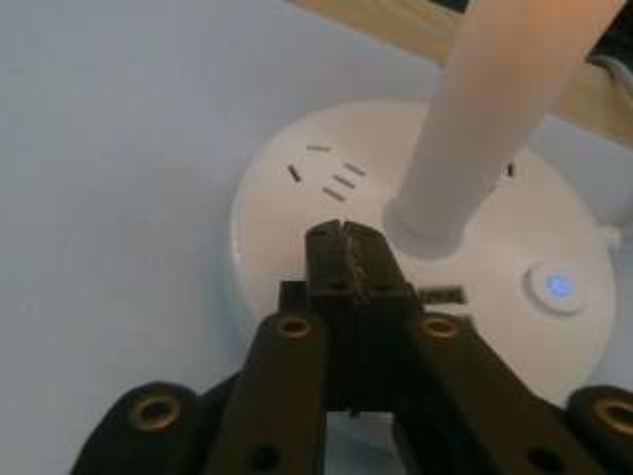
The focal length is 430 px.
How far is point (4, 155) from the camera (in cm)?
16.9
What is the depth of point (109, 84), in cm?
19.7
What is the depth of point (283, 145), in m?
0.143
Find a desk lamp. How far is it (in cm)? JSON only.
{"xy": [422, 171], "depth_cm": 9.8}
